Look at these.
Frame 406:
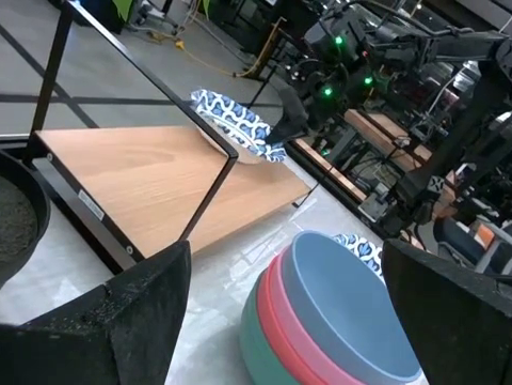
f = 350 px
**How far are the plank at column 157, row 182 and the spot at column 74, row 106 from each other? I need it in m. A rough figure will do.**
1.35 m

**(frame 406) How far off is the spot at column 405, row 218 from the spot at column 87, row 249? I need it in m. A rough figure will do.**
0.64 m

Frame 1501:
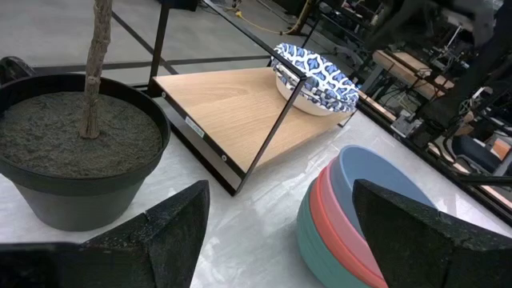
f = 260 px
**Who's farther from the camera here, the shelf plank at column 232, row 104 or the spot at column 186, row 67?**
the spot at column 186, row 67

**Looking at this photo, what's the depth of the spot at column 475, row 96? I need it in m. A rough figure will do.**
0.60 m

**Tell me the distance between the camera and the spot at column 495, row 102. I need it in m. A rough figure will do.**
1.64 m

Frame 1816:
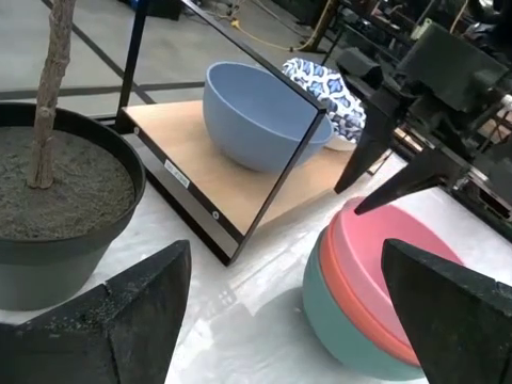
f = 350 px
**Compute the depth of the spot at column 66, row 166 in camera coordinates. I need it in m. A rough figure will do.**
0.22 m

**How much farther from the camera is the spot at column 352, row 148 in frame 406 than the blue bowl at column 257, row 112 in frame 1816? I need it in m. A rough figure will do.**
1.49 m

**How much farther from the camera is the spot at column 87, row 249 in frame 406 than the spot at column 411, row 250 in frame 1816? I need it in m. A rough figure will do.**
0.22 m

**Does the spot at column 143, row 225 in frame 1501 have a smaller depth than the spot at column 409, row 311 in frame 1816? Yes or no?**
yes

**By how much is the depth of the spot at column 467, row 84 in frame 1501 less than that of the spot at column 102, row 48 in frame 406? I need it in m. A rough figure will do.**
1.47 m

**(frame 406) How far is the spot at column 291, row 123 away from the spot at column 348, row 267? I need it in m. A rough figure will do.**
0.25 m

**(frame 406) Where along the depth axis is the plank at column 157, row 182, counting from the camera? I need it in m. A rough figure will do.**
0.37 m

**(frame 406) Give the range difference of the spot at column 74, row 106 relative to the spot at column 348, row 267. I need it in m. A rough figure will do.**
1.13 m

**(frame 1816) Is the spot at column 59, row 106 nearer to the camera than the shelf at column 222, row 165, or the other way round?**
the shelf at column 222, row 165

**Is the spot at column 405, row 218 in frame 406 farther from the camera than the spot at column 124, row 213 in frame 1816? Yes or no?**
yes

